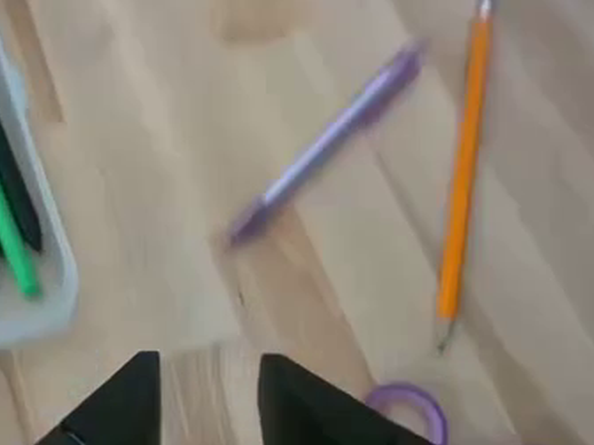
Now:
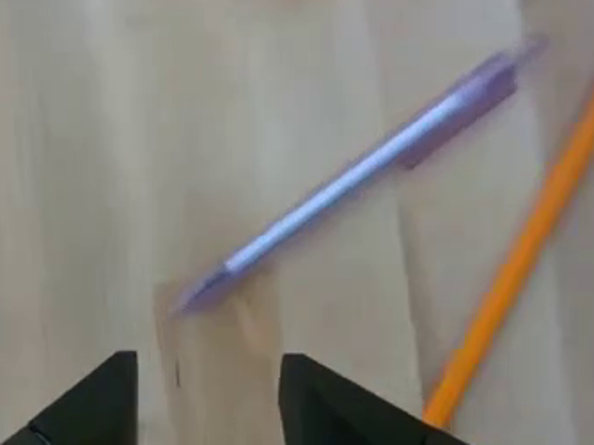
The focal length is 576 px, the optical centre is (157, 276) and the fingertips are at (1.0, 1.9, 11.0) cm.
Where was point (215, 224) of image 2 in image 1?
[242, 176]
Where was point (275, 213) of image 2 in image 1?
[285, 165]
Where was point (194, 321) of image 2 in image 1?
[245, 250]
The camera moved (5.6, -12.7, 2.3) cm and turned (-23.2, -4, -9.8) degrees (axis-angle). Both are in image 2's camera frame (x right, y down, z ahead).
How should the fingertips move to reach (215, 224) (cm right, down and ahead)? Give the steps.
Match in image 1: (242, 176)
Lens distortion: small
Corrected for the turn = (242, 176) rotated by (23.2, 4, 9.8) degrees = (344, -77)
Shift in y = -77 - 224 = -301 px
Pixels from centre = -77 - 276 = -353 px
Depth = (focal length × move down - pixels from centre × move ahead) / shift = (576 × (-12.7) - (-353) × 2.3) / (-301) = (-7315.2 - (-811.9)) / (-301) = -6503.3 / (-301) = 21.6 cm
Right of the camera = (x - centre x) × depth / focal length = (215 - 157) × 21.6 / 576 = 2.2 cm
Down from the camera = (y - centre y) × depth / focal length = (224 - 276) × 21.6 / 576 = -2.0 cm
From the fingertips = (right, down, depth) - fingertips = (2.2, -2.0, 21.6) - (1.0, 1.9, 11.0) = (1.2, -3.9, 10.6) cm
Is that point where the fingertips would close? no
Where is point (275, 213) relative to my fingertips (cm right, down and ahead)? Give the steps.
Match in image 1: (285, 165)
Lens distortion: small
Corrected for the turn = (285, 165) rotated by (23.2, 4, 9.8) degrees = (399, -84)
Shift in y = -84 - 213 = -297 px
Pixels from centre = -84 - 276 = -360 px
Depth = (focal length × move down - pixels from centre × move ahead) / shift = (576 × (-12.7) - (-360) × 2.3) / (-297) = (-7315.2 - (-828)) / (-297) = -6487.2 / (-297) = 21.8 cm
Right of the camera = (x - centre x) × depth / focal length = (275 - 157) × 21.8 / 576 = 4.5 cm
Down from the camera = (y - centre y) × depth / focal length = (213 - 276) × 21.8 / 576 = -2.4 cm
From the fingertips = (right, down, depth) - fingertips = (4.5, -2.4, 21.8) - (1.0, 1.9, 11.0) = (3.5, -4.3, 10.8) cm
Is that point where the fingertips would close? no
